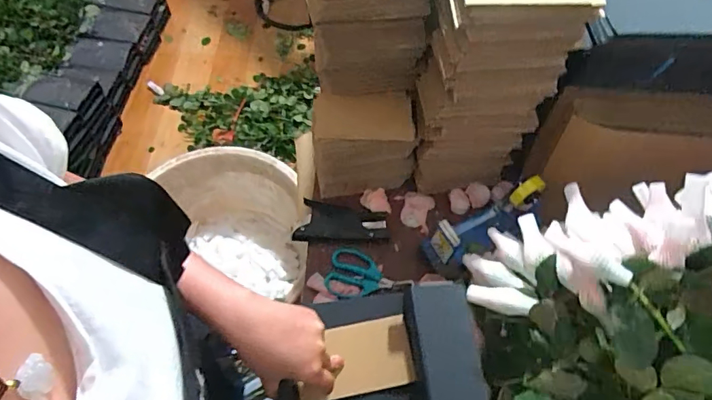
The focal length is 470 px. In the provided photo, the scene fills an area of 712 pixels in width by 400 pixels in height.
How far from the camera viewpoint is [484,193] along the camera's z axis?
83.1 cm

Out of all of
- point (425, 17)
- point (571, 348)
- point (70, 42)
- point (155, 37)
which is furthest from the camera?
point (155, 37)

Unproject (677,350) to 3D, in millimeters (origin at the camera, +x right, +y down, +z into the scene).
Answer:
(283, 132, 415)

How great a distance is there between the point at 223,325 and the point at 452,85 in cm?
40.3

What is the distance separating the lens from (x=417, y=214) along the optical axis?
81.3cm

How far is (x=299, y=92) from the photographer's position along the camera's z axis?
2.01m

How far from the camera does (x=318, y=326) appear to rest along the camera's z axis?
49.9cm

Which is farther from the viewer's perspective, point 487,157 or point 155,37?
point 155,37

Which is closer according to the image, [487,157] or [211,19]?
[487,157]

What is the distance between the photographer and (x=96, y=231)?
0.965 ft

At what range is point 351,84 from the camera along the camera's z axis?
2.352 feet

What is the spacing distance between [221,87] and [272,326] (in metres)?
1.76

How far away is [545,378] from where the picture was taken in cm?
49.7

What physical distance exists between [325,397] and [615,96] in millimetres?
569

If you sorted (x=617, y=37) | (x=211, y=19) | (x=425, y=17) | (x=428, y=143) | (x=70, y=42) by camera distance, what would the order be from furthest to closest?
(x=211, y=19) → (x=70, y=42) → (x=428, y=143) → (x=425, y=17) → (x=617, y=37)

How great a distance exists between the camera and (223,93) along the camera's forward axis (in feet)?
6.57

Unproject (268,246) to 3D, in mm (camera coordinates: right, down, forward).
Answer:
(-307, 161, 1649)

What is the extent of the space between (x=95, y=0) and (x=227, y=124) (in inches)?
32.93

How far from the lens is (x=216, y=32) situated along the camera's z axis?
2360 mm

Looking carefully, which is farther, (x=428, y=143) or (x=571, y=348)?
(x=428, y=143)

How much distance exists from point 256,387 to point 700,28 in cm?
72.6

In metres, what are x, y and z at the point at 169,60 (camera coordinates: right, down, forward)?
(-0.830, -0.620, 2.104)

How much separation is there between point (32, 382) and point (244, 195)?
4.575 feet
